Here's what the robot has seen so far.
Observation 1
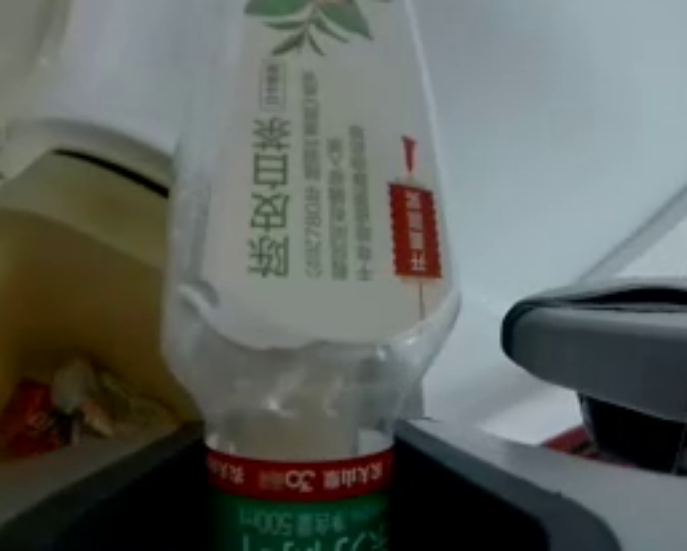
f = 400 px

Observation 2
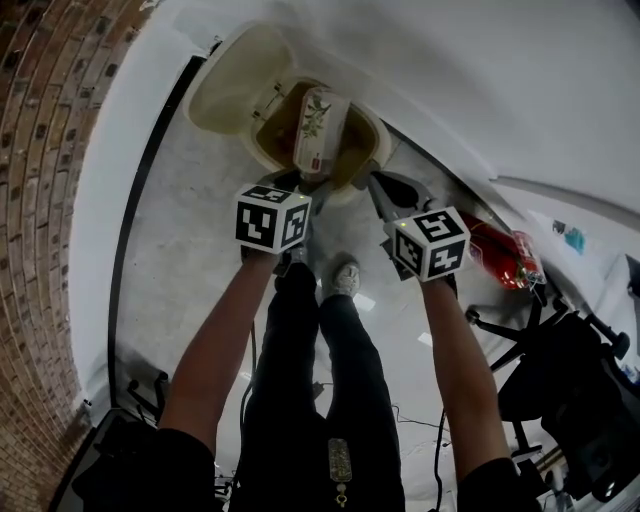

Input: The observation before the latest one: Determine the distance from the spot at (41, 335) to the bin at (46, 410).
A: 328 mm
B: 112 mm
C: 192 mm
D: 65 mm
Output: D
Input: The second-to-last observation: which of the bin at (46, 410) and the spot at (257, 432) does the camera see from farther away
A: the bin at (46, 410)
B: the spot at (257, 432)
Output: A
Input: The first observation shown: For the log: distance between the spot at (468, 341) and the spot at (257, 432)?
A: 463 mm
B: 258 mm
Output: A
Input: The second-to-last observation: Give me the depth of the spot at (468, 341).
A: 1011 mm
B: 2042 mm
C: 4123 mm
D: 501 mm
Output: D
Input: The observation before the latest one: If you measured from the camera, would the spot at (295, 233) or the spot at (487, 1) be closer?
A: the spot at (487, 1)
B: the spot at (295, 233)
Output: B
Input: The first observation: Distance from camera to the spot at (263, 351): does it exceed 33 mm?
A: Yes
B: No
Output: A
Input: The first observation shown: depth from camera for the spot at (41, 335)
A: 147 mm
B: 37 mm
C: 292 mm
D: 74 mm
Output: C
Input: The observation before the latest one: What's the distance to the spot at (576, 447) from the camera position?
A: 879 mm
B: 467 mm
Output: B
